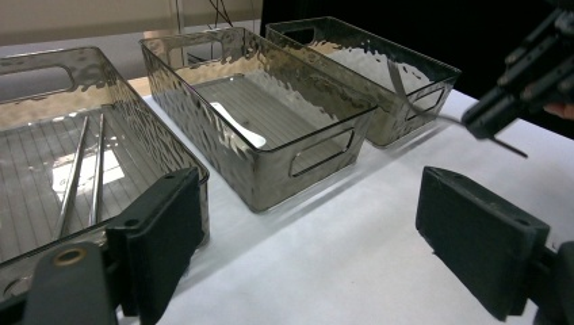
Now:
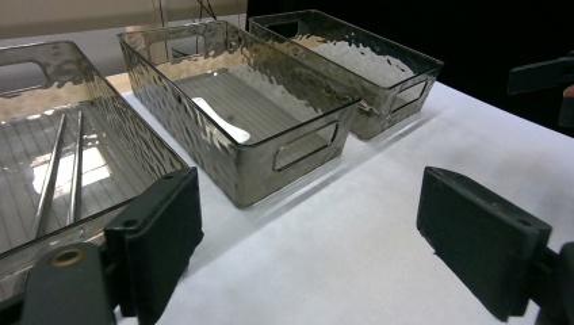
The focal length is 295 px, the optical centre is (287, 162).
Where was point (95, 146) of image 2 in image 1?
[115, 148]
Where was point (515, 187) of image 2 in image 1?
[534, 198]
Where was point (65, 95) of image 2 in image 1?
[88, 98]
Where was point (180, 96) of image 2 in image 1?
[199, 101]
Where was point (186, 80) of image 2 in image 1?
[203, 85]
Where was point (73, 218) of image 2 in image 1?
[95, 219]
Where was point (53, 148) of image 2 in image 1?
[76, 149]
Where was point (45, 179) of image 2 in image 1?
[68, 179]
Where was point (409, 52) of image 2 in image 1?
[427, 60]
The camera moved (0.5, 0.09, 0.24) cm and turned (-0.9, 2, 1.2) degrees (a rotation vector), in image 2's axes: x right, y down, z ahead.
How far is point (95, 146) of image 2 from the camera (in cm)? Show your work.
In image 1: (115, 148)
Lens distortion: small
With the camera's turn undone = (115, 148) rotated by (0.9, -2, -1.2) degrees = (100, 147)
Disparity in x = 100 - 95 = 5 px, too small to triangulate
Depth by eye ≈ 30.8 cm
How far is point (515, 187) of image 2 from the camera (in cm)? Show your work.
In image 1: (534, 198)
Lens distortion: small
With the camera's turn undone = (534, 198) rotated by (0.9, -2, -1.2) degrees = (517, 187)
Disparity in x = 517 - 515 = 2 px, too small to triangulate
Depth by eye ≈ 34.6 cm
